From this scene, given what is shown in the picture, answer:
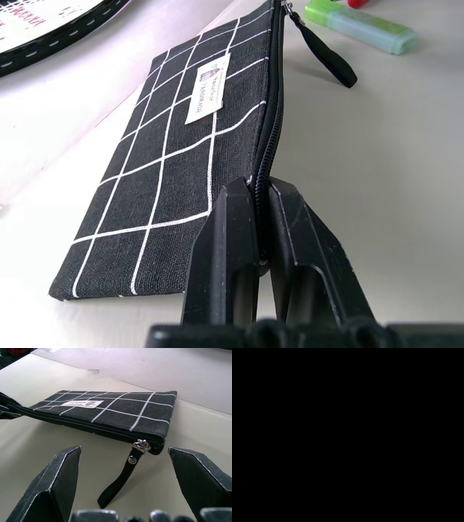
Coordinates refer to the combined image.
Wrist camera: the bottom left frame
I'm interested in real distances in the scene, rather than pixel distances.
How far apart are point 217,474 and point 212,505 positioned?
14 millimetres

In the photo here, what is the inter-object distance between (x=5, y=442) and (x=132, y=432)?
216mm

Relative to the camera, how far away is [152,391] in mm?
220

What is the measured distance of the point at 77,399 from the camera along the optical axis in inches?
8.20

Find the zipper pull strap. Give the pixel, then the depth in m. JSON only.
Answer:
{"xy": [119, 482], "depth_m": 0.134}

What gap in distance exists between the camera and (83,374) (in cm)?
30.2

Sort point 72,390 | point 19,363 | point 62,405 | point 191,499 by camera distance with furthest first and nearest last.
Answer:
point 19,363 > point 72,390 > point 62,405 > point 191,499

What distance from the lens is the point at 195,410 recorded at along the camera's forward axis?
17.9 centimetres

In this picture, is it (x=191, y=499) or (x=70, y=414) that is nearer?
(x=191, y=499)

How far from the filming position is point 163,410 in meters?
0.150

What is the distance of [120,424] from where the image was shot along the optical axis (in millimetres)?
126

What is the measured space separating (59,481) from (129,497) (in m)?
0.087

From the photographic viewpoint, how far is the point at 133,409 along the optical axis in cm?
15.4

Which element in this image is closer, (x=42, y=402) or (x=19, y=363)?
(x=42, y=402)

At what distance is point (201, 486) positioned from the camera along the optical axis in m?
0.067

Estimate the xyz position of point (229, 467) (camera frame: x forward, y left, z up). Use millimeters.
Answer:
(130, -106, -30)

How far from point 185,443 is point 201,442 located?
0.017m

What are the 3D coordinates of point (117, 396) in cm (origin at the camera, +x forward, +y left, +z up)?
(18.7, -0.5, 4.9)
